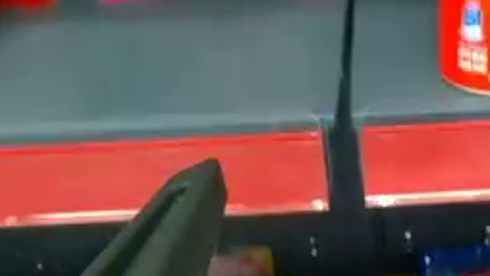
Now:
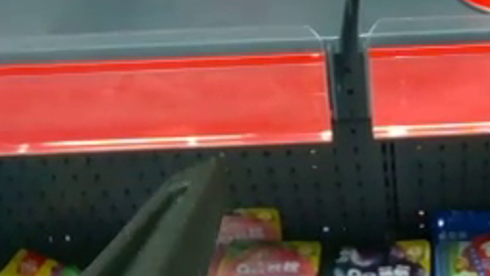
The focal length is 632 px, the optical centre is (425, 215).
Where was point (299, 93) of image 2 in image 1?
[297, 168]
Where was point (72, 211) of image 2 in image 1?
[71, 252]
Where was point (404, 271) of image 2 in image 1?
out of view
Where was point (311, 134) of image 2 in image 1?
[307, 203]
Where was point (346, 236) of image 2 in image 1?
[337, 273]
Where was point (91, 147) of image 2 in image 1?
[111, 217]
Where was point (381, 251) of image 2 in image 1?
out of view
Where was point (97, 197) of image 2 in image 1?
[96, 239]
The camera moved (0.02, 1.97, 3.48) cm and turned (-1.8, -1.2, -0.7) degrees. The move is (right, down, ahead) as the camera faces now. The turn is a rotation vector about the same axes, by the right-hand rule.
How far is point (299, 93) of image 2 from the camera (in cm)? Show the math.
Same point in image 1: (297, 168)
Lens distortion: small
With the camera's turn undone = (297, 168) rotated by (1.8, 1.2, 0.7) degrees = (311, 147)
Parallax in y = 147 - 93 = 54 px
Pixels from centre = 147 - 215 = -68 px
Depth = (focal length × move down - pixels from centre × move ahead) / parallax = (632 × 1.97 - (-68) × 3.48) / 54 = (1245.04 - (-236.64)) / 54 = 1481.68 / 54 = 27.4 cm
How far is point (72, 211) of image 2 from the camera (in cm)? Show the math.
Same point in image 1: (71, 252)
Lens distortion: small
With the camera's turn undone = (71, 252) rotated by (1.8, 1.2, 0.7) degrees = (88, 228)
Parallax in y = 228 - 211 = 17 px
Pixels from centre = 228 - 215 = 13 px
Depth = (focal length × move down - pixels from centre × move ahead) / parallax = (632 × 1.97 - 13 × 3.48) / 17 = (1245.04 - 45.24) / 17 = 1199.8 / 17 = 70.6 cm
